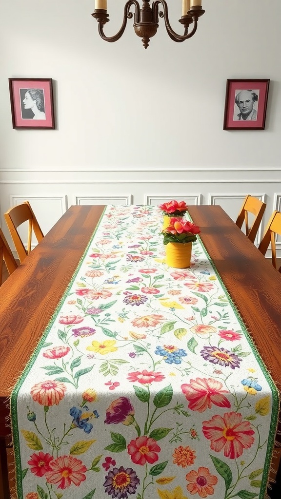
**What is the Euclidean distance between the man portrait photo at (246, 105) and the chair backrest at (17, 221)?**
195cm

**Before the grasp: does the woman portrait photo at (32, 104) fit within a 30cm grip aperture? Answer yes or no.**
yes

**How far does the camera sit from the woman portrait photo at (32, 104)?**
432cm

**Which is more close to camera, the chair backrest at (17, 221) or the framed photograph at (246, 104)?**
the chair backrest

